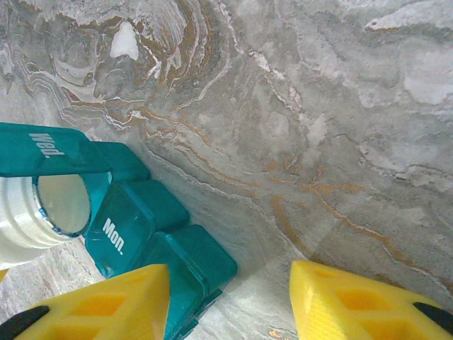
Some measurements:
For the TCP to aim directly at the bottle @ (44, 209), the required in-plane correction is 65 millimeters to the left and 19 millimeters up.
Projected onto the approach axis, the distance from the fingertips to the bottle @ (44, 209) comes to 11 millimeters.
